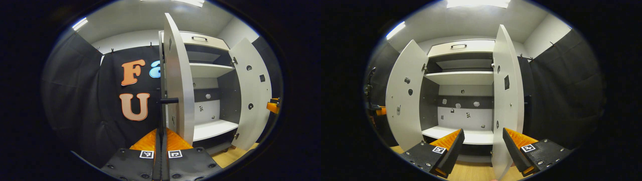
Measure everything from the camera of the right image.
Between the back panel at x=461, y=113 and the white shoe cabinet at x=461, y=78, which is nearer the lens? That's the white shoe cabinet.
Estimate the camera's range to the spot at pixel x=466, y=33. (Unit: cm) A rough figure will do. It's 158cm away.
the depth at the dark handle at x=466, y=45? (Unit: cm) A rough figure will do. The dark handle at x=466, y=45 sits about 48cm away.
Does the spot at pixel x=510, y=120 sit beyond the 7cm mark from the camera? Yes
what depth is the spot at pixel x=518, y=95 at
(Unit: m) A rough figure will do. 0.12m.
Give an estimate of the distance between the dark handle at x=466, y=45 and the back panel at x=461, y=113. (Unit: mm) Roughly 592mm.
